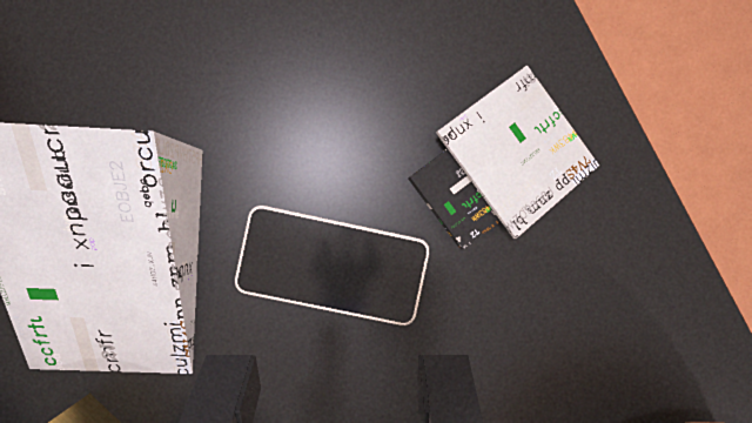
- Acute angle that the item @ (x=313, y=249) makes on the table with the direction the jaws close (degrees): 12 deg
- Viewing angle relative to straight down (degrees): 3 deg
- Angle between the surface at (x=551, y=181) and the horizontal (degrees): 14 deg
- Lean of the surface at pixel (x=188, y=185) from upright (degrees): 0 deg
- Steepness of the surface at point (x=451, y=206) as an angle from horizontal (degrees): 0 deg
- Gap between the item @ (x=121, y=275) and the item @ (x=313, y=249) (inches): 1.2 inches
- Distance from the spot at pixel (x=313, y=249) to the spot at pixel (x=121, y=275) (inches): 5.2 inches
